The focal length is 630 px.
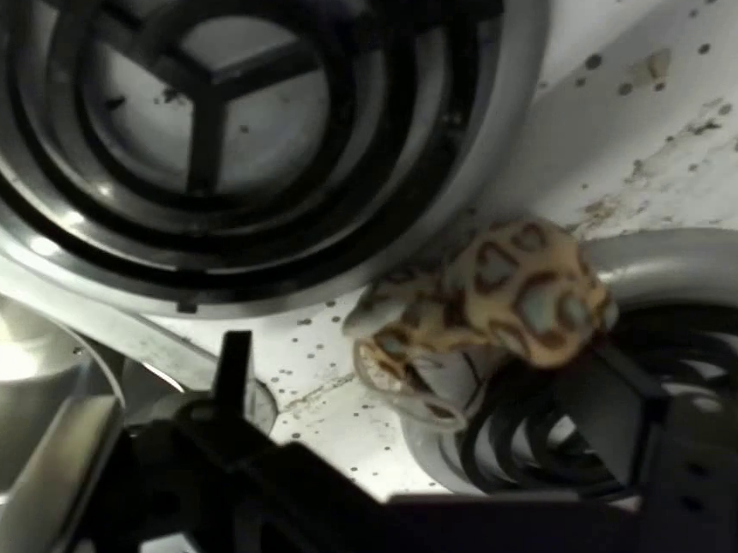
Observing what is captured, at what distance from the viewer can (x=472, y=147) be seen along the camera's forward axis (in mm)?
150

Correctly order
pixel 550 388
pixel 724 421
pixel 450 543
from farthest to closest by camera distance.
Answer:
1. pixel 550 388
2. pixel 724 421
3. pixel 450 543

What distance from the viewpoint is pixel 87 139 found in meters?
0.141

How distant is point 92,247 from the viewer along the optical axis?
6.27 inches

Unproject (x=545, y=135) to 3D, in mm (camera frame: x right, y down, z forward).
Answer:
(42, -34, 158)

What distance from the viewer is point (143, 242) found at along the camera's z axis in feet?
0.521

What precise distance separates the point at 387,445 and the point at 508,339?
11.1 cm

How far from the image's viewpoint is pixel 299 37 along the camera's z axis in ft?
0.433

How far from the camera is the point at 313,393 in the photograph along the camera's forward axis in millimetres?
218

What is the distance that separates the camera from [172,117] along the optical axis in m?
0.142

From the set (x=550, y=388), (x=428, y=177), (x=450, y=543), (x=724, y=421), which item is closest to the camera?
(x=450, y=543)

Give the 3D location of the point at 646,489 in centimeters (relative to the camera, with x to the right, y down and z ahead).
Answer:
(4.0, 3.1, 9.6)

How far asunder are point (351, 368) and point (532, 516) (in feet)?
0.391

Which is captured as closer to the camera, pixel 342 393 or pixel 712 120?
pixel 712 120

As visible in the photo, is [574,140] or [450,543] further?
[574,140]

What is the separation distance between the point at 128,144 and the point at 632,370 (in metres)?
0.125

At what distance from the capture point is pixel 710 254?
0.183m

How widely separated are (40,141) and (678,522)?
0.144 m

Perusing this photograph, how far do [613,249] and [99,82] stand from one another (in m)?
0.138

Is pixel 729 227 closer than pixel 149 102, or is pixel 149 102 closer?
pixel 149 102

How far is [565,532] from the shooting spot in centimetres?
9.3

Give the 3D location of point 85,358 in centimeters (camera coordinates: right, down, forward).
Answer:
(-12.1, 3.5, 25.9)

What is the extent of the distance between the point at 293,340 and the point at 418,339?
0.049 metres
